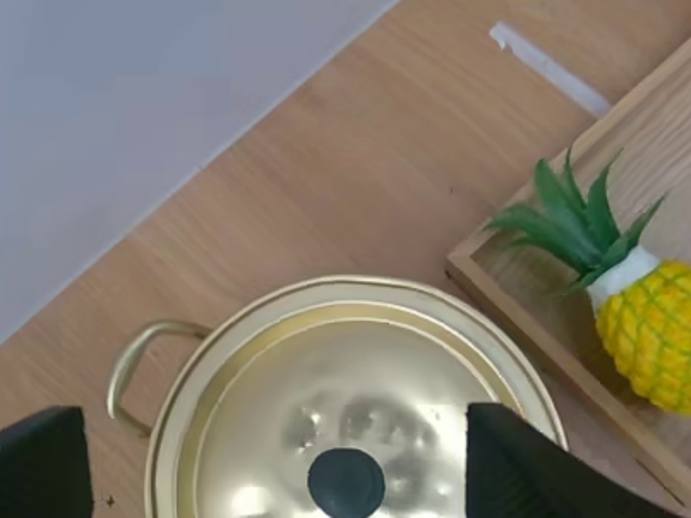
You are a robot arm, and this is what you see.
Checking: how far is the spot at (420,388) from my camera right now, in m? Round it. Approx. 0.24m.
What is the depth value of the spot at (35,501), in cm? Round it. Approx. 9cm.
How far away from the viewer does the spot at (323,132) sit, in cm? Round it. Approx. 35cm.
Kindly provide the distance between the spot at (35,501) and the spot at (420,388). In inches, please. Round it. Approx. 6in.
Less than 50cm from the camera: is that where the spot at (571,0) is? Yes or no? Yes.
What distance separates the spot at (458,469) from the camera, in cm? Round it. Approx. 23cm.
